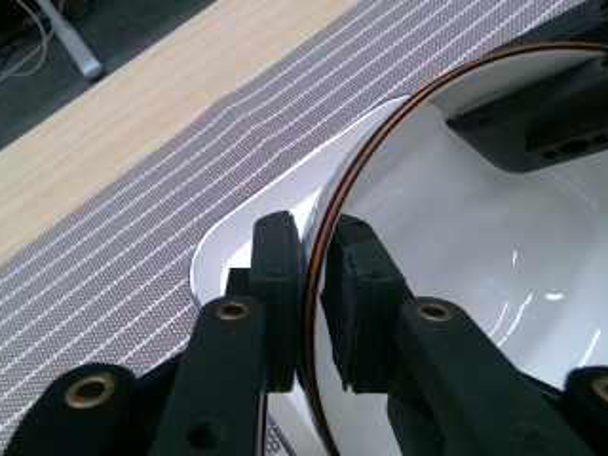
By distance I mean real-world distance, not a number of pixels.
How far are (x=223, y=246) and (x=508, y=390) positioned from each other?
0.148 m

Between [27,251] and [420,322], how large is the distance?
0.771ft

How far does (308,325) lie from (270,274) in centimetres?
1.3

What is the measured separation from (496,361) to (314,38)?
0.255m

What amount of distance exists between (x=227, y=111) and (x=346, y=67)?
77 mm

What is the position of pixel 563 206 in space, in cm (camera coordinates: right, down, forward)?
(7.7, -0.7, 12.9)

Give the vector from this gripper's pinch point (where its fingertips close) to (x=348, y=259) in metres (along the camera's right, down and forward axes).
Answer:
(0.008, -0.001, -0.032)

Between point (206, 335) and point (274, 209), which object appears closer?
point (206, 335)

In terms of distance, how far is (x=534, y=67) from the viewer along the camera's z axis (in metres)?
0.087

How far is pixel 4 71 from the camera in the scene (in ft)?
5.030

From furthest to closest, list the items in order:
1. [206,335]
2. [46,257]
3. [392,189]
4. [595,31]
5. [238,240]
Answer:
[46,257]
[238,240]
[392,189]
[595,31]
[206,335]

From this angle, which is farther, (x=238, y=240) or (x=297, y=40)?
(x=297, y=40)

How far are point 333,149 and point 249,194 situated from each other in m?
0.050

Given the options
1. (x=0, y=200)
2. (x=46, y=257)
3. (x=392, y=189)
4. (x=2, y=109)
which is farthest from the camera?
(x=2, y=109)

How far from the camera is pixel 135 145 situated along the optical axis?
25.1cm

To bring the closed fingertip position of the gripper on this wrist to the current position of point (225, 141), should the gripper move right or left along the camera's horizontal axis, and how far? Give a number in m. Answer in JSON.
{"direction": "left", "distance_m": 0.047}

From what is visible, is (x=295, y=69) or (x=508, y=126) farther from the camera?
(x=295, y=69)

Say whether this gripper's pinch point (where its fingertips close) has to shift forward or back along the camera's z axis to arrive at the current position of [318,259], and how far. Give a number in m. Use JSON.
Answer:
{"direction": "back", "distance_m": 0.029}

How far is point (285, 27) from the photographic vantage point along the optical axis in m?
0.283

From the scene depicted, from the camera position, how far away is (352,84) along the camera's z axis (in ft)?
0.793

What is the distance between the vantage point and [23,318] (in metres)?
0.201

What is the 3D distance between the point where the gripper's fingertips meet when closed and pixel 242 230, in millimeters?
82

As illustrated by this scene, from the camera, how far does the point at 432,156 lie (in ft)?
0.379

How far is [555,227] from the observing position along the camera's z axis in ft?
0.445

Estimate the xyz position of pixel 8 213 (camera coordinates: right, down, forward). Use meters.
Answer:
(-0.184, -0.009, 0.243)

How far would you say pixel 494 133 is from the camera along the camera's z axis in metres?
0.095

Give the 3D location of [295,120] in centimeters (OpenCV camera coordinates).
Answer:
(-0.5, -6.1, 23.6)
